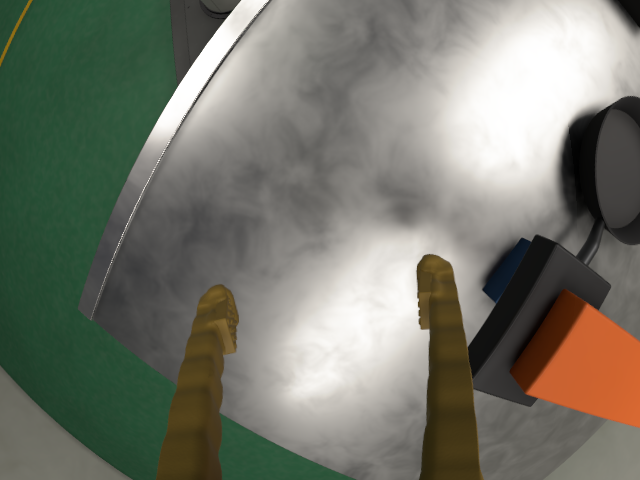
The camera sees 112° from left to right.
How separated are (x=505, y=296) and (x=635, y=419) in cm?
17.3

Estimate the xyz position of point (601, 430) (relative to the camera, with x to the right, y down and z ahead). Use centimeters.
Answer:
(170.8, 115.6, 122.0)

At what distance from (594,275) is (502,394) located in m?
0.085

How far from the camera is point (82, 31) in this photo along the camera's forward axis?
3.497ft

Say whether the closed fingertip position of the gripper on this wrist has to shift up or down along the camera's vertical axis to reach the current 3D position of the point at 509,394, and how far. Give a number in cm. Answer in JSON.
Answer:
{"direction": "down", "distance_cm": 6.2}

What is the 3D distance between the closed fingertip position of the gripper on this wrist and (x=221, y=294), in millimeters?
54

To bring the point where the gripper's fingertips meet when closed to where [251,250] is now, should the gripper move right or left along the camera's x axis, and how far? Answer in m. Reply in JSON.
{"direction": "left", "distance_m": 0.078}

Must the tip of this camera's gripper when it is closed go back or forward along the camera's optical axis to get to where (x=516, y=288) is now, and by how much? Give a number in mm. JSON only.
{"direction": "back", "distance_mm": 21}

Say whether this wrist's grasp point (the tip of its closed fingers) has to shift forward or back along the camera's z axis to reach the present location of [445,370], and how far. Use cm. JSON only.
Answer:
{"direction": "back", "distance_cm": 9.1}

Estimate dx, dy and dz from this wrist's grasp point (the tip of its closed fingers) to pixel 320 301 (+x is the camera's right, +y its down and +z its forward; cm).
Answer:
(-0.2, 4.2, 19.3)

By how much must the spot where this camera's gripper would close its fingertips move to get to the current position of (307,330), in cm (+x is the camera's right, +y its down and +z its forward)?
(-1.7, 7.9, 20.3)

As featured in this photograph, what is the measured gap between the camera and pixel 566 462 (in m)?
1.292

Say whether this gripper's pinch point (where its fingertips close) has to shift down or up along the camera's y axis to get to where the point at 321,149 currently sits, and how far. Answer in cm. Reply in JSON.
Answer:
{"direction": "up", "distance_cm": 12.0}

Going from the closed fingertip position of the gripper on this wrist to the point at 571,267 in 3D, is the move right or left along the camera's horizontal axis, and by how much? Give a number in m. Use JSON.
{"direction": "right", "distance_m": 0.127}

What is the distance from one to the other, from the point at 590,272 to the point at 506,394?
83 mm

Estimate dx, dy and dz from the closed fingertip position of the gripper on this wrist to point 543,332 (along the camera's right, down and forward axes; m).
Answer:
(0.113, 0.021, -0.033)

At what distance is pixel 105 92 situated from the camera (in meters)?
1.141

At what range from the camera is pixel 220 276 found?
1.192ft

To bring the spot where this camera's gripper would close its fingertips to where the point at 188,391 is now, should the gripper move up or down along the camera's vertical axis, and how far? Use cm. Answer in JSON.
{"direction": "down", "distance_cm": 1.9}

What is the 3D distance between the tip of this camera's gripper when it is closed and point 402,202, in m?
0.195
